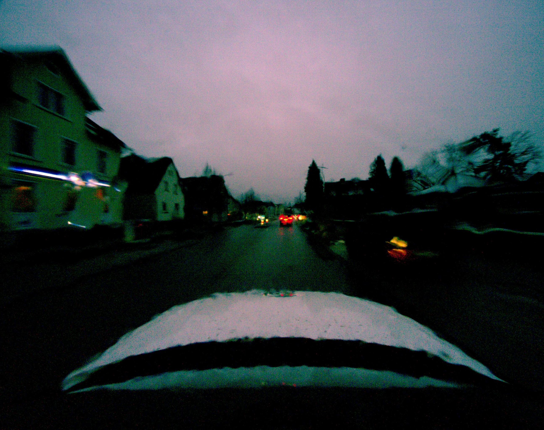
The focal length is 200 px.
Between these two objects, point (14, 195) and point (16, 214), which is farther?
point (16, 214)

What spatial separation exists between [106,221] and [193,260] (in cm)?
1622

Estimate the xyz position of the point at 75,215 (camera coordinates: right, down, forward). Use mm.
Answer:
(-12458, 92, 12666)

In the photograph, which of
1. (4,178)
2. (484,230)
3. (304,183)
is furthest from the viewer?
(304,183)

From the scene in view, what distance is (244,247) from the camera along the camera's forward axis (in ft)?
32.6

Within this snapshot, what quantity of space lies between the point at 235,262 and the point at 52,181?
15.7 m

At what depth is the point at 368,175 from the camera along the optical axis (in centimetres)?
4971

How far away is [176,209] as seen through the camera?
99.5ft

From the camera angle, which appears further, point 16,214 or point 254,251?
point 16,214

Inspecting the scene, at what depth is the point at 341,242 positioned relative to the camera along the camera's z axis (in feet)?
31.0

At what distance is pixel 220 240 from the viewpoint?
1321 cm

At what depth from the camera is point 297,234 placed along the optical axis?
15.5 metres

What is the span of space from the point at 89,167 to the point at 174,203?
13848mm

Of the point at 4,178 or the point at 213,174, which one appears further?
the point at 213,174

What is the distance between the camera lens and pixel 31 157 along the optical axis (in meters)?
12.7

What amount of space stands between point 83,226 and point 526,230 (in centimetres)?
2460

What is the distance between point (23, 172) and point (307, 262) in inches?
684

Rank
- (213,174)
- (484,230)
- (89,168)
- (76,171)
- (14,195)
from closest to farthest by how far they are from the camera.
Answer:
1. (484,230)
2. (14,195)
3. (76,171)
4. (89,168)
5. (213,174)

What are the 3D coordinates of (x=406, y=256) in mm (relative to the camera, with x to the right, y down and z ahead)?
(2828, 911, 4404)

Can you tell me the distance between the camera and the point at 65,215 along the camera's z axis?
12.4m

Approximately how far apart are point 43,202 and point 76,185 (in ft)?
8.51

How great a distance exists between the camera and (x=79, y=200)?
15.6 m

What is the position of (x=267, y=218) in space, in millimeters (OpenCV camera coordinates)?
(-1329, 708, 32687)
